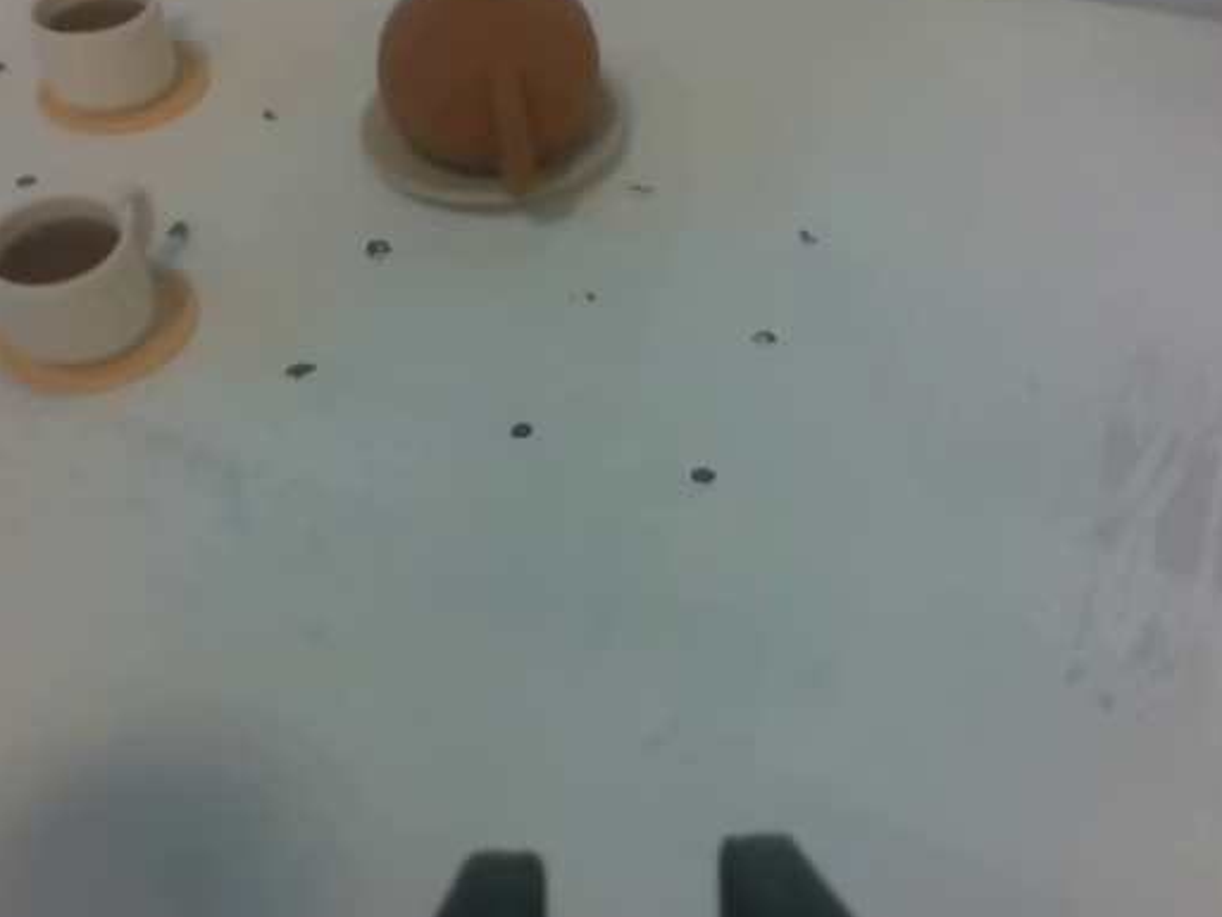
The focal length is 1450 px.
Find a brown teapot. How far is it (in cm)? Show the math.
Position in the image: (487, 48)
Edges: (386, 25), (595, 110)
Span in the image = sqrt((595 - 386)^2 + (110 - 25)^2) = 226 px
Actual span: about 8.7 cm
Distance = focal length * actual span / span in the image = 1450 * 8.7 / 226 = 55.8 cm
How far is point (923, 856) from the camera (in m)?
0.390
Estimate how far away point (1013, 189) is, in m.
0.566
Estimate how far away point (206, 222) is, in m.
0.565
